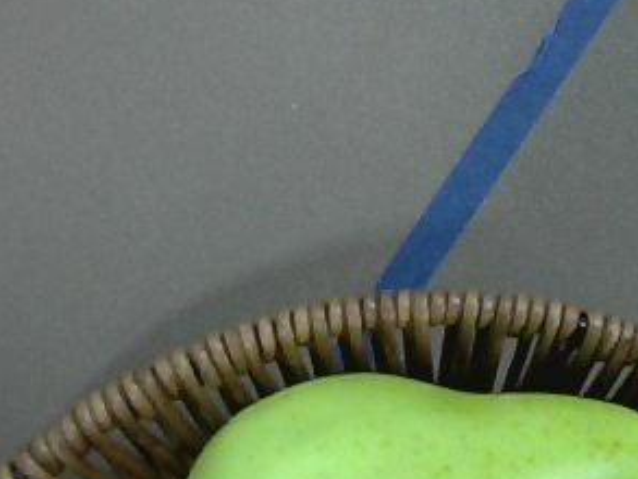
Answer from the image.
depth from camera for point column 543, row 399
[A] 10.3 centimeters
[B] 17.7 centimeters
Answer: B
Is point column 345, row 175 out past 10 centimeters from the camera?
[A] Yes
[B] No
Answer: A
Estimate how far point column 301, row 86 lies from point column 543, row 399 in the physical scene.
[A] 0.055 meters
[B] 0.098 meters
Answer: B
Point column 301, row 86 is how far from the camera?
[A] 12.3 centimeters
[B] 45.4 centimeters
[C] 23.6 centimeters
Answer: C
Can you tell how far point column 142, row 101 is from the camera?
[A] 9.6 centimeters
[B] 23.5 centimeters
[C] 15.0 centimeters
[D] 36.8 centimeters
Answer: B
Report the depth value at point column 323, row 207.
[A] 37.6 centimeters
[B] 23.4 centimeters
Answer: B
